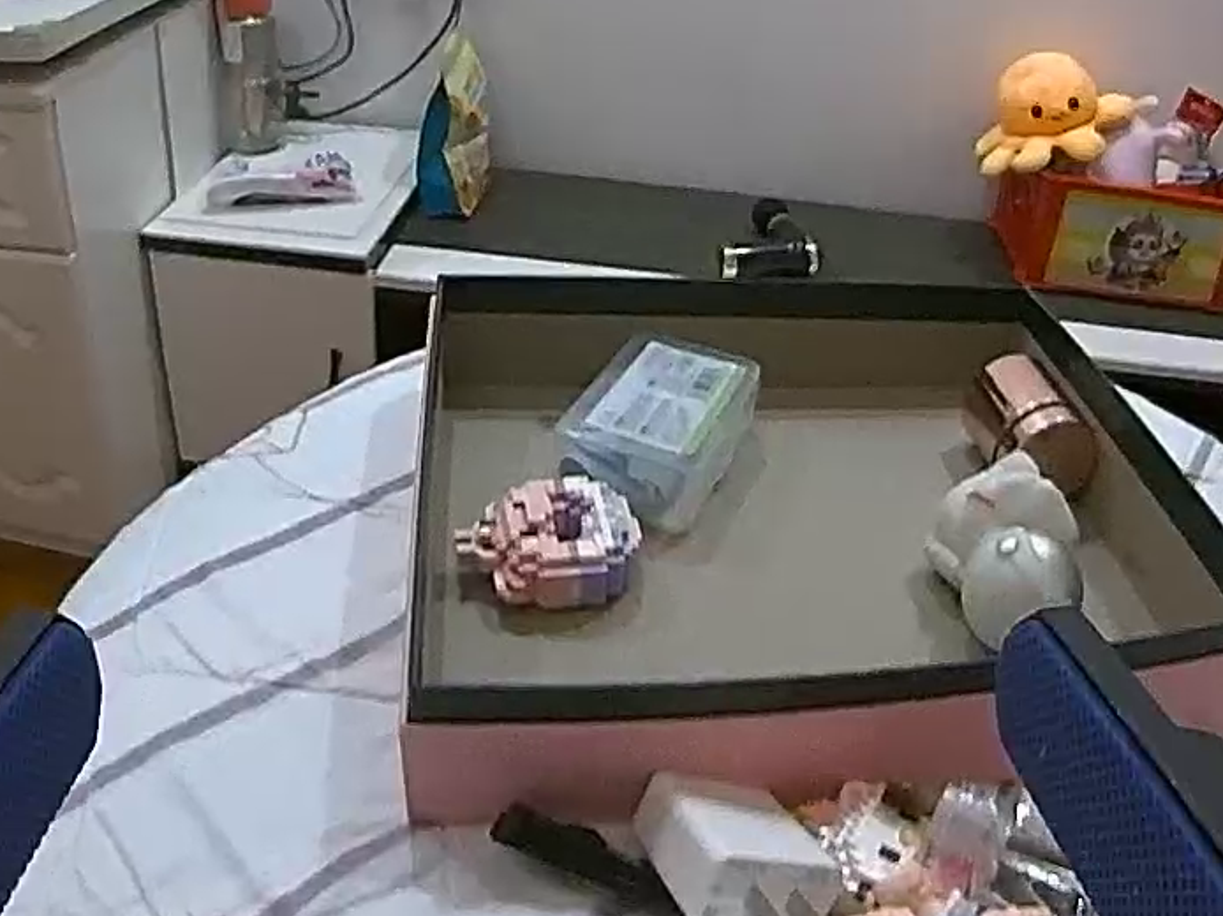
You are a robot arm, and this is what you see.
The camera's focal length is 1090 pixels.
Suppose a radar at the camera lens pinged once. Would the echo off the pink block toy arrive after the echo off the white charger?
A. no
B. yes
B
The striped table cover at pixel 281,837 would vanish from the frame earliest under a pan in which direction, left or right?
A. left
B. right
B
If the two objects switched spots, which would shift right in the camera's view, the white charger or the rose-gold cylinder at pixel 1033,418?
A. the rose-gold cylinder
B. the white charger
B
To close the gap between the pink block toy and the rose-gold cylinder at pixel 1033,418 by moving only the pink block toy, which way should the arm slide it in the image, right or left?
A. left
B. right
B
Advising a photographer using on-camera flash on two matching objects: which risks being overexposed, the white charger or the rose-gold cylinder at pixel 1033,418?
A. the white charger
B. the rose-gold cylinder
A
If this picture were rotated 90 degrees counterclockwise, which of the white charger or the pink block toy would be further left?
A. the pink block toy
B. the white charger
A
